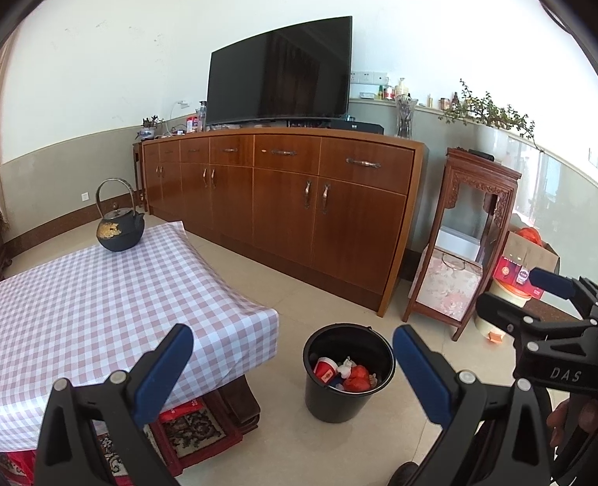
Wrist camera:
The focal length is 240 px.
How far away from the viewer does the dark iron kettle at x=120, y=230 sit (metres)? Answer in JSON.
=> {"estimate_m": 0.469}
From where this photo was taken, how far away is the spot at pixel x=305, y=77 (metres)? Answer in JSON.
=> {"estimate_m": 1.101}
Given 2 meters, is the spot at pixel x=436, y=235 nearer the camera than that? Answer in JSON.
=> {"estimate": true}
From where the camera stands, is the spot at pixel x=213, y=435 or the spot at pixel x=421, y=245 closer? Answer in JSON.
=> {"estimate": "spot at pixel x=213, y=435"}
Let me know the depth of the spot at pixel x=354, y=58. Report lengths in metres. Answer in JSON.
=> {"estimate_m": 1.069}
